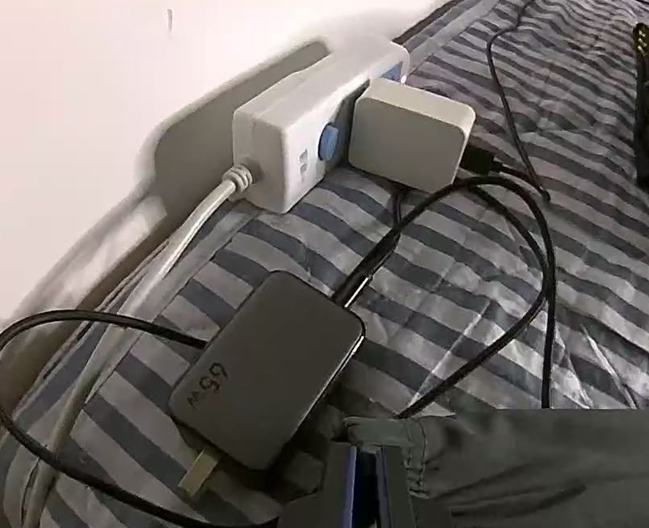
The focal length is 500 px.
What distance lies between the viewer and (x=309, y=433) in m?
0.182

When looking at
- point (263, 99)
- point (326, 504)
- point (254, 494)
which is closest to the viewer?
point (326, 504)

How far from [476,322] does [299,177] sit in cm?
10.4

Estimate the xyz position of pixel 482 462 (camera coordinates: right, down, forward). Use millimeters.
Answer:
(52, 65, 148)

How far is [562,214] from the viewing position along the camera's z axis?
247mm

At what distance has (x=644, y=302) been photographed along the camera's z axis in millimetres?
214

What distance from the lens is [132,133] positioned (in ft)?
0.674

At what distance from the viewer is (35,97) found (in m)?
0.156

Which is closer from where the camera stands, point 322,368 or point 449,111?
point 322,368

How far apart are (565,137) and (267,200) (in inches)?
7.69

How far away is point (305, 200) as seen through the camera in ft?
0.813

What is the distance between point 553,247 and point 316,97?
0.445 ft

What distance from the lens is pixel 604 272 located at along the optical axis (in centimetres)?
22.4

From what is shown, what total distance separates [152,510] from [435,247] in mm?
168

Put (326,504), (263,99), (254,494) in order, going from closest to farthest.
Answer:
1. (326,504)
2. (254,494)
3. (263,99)

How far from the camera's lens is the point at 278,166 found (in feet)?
0.716

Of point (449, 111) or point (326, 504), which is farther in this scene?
point (449, 111)

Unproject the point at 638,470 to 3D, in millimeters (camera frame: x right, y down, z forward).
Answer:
(109, 69, 136)

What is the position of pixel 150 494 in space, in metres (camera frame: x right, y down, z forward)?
(-0.067, 0.084, 0.165)

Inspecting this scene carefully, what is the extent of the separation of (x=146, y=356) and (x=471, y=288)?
146mm

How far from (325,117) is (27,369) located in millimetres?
182

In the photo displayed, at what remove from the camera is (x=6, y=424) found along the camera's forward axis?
0.122m

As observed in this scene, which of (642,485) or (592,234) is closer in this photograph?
(642,485)
